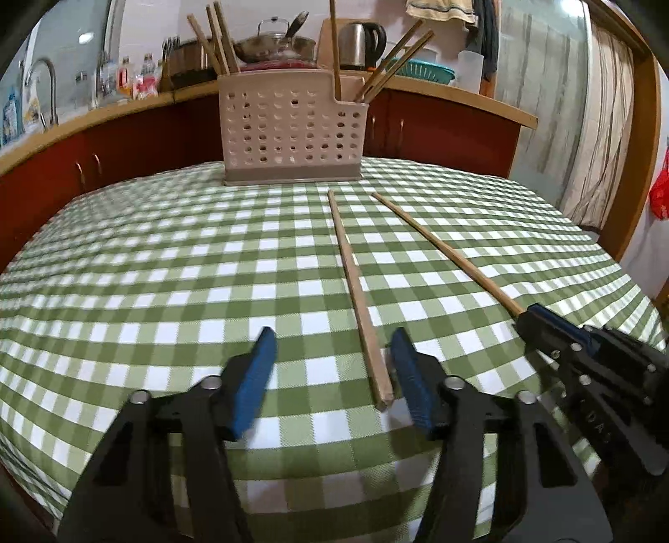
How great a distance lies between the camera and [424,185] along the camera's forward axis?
0.343m

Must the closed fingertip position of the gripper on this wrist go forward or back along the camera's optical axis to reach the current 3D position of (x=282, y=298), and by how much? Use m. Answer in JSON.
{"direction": "forward", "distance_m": 0.020}

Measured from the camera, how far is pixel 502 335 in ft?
0.440

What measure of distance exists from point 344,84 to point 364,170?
0.138 metres

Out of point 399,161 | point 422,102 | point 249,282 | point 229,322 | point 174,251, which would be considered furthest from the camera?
point 422,102

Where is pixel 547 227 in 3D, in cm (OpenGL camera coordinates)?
(32.6, 6.6, -29.0)

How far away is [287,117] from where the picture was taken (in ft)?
0.847

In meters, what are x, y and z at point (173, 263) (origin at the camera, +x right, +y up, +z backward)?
(-0.125, 0.005, -0.172)

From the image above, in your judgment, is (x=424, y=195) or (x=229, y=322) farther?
(x=424, y=195)

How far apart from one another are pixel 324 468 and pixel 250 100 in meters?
0.327

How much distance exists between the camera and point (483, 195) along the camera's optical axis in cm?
35.0

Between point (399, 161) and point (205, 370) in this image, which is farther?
point (399, 161)

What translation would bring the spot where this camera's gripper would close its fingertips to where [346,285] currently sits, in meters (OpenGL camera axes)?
(0.008, 0.025, -0.034)

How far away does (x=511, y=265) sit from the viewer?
196 millimetres

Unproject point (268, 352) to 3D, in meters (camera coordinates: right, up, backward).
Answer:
(-0.029, -0.037, -0.107)

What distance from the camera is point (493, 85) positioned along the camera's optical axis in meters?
0.760

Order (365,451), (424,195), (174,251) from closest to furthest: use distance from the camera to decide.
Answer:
1. (365,451)
2. (174,251)
3. (424,195)

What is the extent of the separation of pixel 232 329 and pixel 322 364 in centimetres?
5.2

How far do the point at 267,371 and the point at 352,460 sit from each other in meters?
0.052

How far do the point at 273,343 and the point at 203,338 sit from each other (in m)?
0.041

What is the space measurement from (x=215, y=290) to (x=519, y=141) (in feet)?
5.475

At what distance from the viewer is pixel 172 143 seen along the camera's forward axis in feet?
2.288

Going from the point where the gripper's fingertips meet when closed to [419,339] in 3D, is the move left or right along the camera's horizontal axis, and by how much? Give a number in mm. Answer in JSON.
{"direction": "right", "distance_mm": 47}

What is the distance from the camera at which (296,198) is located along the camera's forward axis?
0.894 ft

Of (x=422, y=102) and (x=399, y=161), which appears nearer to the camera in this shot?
(x=399, y=161)

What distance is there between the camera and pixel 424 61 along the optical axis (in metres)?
0.695

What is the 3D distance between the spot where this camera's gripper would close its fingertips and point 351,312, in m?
0.020
